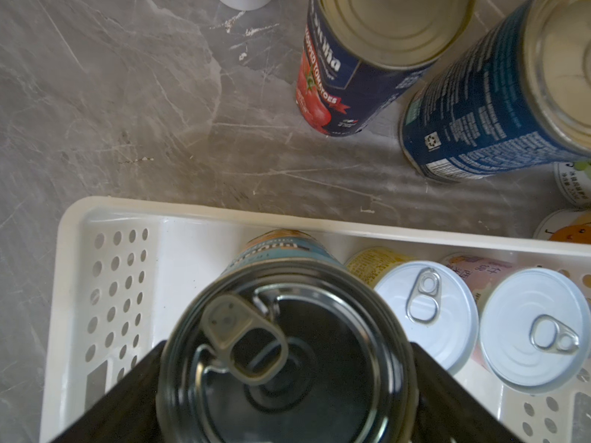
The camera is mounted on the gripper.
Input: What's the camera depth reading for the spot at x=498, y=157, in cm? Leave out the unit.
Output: 15.1
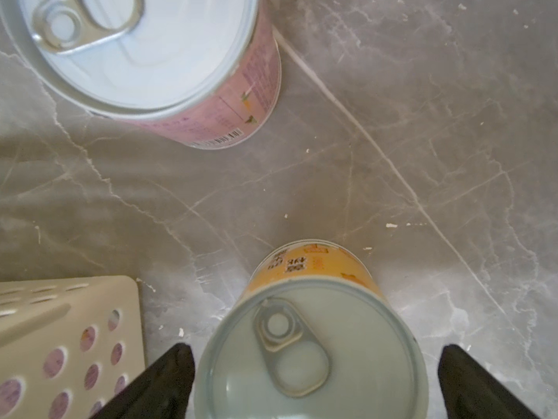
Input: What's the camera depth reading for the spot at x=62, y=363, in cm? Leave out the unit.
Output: 10.4
